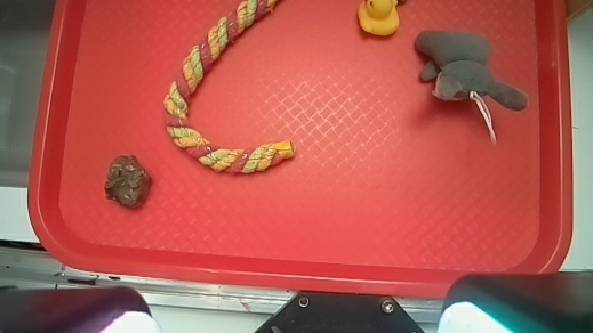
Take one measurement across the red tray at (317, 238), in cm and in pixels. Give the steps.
Actual span ~ 42.5 cm
Opposite edges: (43, 81), (569, 116)
Span in pixels = sqrt((569 - 43)**2 + (116 - 81)**2) = 527 px
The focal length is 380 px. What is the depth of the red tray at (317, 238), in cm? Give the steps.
Depth = focal length * actual span / span in pixels = 380 * 42.5 / 527 = 30.6 cm
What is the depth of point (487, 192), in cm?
29.2
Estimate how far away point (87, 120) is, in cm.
31.0
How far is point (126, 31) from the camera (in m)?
0.316
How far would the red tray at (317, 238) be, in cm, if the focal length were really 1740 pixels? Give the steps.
Depth = focal length * actual span / span in pixels = 1740 * 42.5 / 527 = 140.3 cm
